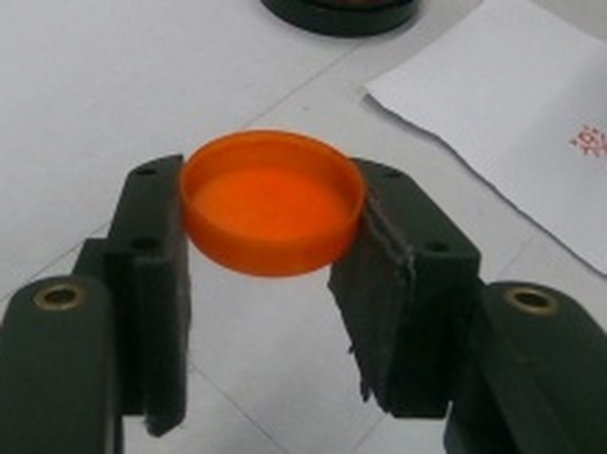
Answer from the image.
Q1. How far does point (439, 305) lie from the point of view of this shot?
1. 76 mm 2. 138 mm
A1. 1

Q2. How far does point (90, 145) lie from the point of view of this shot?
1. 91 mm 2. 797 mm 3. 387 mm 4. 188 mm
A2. 4

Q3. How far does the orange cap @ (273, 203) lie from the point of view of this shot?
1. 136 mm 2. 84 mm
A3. 2

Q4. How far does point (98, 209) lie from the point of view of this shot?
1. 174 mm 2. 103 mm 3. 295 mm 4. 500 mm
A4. 1

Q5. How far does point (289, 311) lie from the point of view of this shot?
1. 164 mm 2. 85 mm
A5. 1

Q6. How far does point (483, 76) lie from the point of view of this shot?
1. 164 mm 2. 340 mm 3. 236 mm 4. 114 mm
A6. 3

